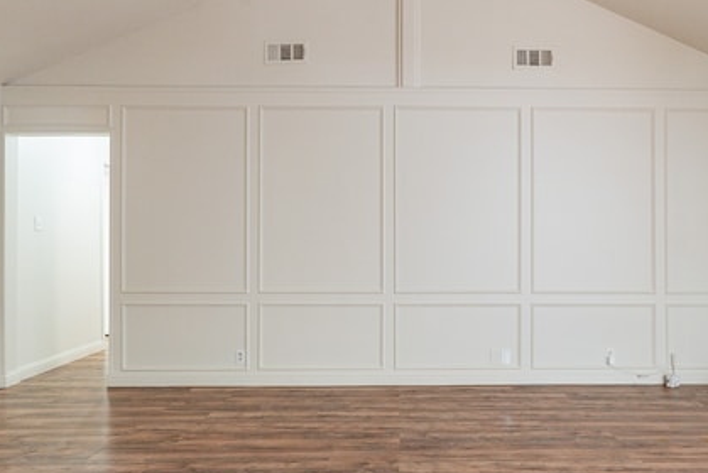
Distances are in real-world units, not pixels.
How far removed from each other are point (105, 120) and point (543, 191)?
351 cm

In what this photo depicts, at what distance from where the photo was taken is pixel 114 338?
5.20 metres

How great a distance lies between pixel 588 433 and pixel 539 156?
224cm

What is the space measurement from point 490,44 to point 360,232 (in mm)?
1825

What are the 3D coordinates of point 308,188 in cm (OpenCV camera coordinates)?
(-35, -38, 511)

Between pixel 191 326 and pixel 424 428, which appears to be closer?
pixel 424 428

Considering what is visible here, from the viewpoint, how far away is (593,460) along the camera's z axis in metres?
3.22

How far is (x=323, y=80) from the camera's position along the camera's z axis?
5092 mm

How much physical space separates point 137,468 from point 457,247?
9.12 ft

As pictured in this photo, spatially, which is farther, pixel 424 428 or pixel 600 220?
pixel 600 220

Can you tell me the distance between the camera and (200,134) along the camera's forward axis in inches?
204

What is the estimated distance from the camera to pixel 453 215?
16.5ft

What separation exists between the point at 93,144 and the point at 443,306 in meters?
4.12

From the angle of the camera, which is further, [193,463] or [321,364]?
[321,364]

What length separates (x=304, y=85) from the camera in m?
5.11

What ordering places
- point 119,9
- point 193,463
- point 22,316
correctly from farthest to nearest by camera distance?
point 22,316 → point 119,9 → point 193,463

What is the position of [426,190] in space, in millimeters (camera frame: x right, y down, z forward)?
(586, -371, 5049)

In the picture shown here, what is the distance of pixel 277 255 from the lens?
5.13 m

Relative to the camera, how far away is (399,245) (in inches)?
199

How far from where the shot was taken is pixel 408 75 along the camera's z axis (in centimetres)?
503

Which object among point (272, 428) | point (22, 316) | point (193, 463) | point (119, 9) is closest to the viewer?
point (193, 463)

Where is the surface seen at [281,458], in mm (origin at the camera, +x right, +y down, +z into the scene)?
(-374, 1167, 3399)

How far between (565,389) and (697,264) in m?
1.48
